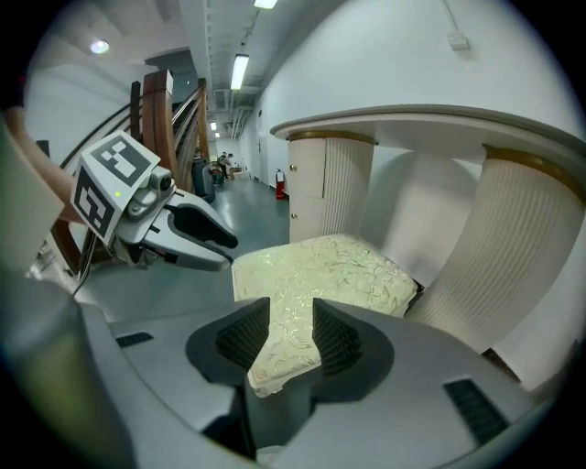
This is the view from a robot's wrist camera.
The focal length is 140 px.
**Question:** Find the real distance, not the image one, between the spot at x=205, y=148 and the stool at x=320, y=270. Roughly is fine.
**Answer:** 118 inches

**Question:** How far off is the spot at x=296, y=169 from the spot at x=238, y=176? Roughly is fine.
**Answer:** 201 inches

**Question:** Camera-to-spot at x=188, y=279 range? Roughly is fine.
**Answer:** 35 inches

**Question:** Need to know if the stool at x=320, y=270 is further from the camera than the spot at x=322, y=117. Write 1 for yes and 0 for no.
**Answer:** 0

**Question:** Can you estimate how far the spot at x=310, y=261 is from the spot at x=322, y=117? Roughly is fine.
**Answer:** 15 inches

